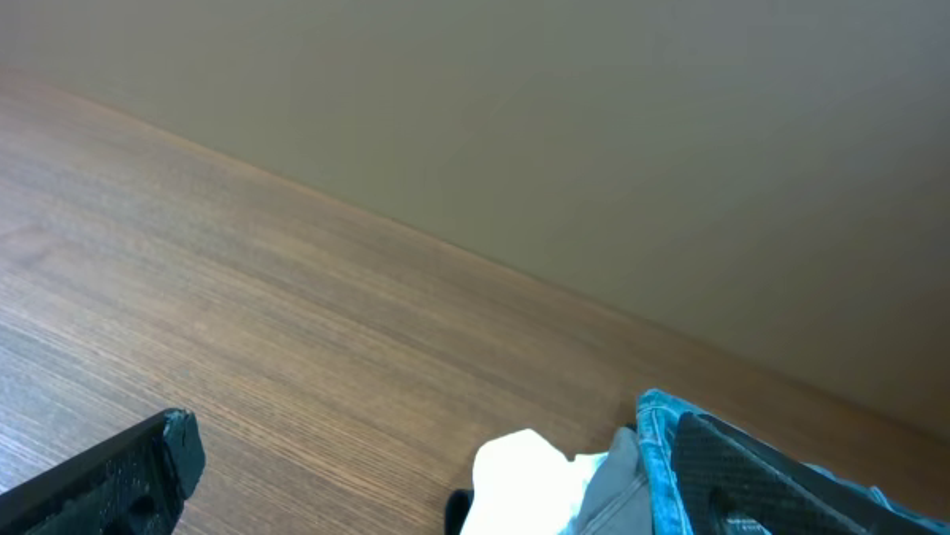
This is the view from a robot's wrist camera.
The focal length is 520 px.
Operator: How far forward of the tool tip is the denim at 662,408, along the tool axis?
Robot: 9.7 in
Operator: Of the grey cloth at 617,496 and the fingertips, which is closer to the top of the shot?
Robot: the fingertips
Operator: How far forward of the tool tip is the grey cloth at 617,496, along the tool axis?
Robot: 5.9 in
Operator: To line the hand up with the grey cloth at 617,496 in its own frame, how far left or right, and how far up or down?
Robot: right: 4.3 in; down: 7.8 in
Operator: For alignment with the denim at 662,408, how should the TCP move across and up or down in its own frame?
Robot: right: 7.0 in; down: 8.4 in
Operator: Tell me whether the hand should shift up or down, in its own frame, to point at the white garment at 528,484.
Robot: down
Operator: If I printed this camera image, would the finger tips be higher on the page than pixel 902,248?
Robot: no
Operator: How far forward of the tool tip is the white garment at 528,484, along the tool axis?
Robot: 6.1 in
